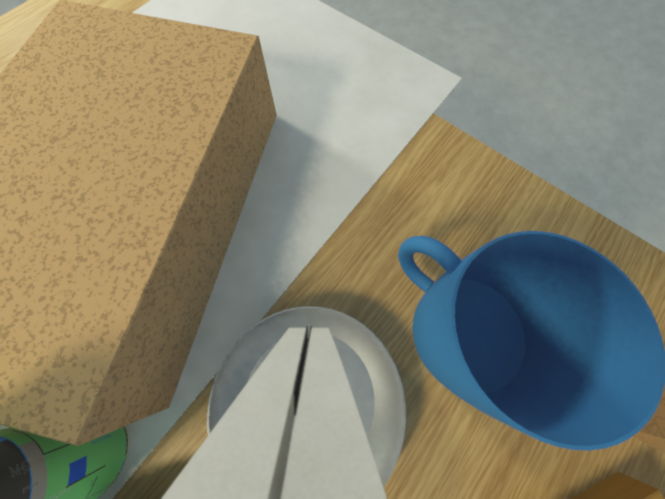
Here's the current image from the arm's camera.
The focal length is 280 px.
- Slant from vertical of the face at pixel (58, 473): 0 deg
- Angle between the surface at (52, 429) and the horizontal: 0 deg
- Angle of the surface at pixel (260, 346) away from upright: 49 deg
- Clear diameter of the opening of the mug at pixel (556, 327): 0.091 meters
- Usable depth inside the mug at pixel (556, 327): 0.081 meters
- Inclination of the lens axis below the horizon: 72 deg
